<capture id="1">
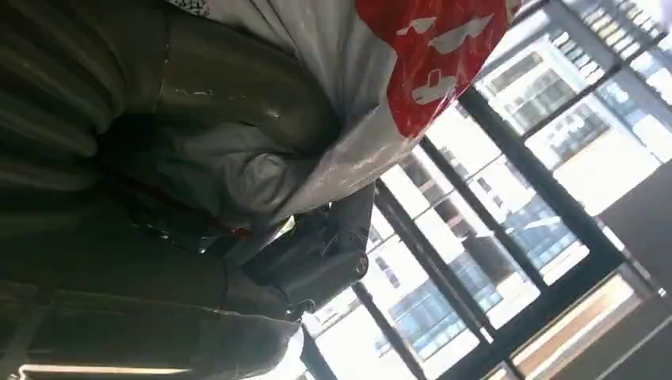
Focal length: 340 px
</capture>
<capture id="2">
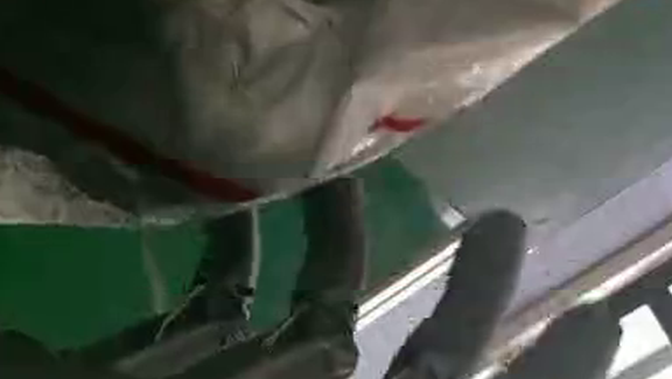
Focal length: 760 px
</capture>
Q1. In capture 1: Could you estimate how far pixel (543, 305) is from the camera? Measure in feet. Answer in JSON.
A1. {"result_ft": 7.6}

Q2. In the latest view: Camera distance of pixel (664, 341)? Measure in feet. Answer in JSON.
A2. {"result_ft": 8.3}

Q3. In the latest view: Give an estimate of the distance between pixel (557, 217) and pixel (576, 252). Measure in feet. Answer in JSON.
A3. {"result_ft": 6.3}

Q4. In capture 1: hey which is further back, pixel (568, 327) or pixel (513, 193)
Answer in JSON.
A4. {"result": "pixel (513, 193)"}

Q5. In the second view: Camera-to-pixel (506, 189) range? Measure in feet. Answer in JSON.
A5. {"result_ft": 1.8}

